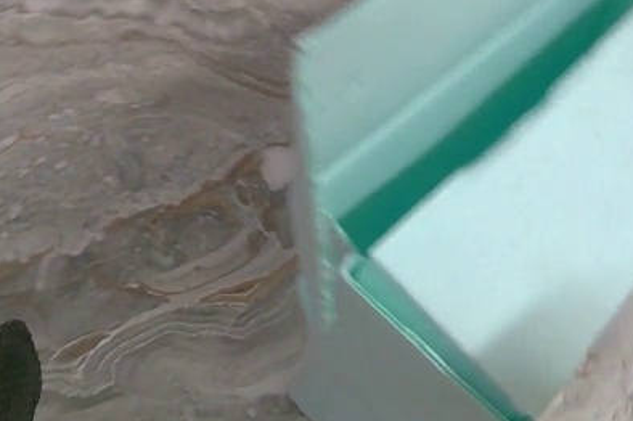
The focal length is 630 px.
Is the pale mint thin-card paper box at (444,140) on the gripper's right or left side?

right

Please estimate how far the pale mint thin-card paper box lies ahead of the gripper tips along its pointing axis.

about 76 millimetres

